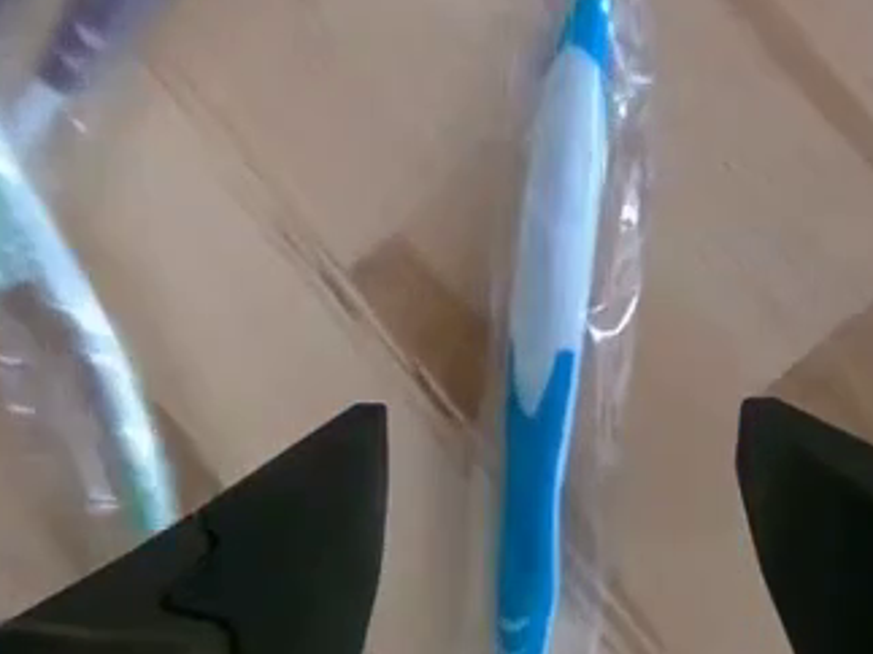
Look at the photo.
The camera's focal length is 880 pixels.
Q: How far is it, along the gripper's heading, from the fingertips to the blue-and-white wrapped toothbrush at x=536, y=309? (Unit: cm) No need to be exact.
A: approx. 4 cm
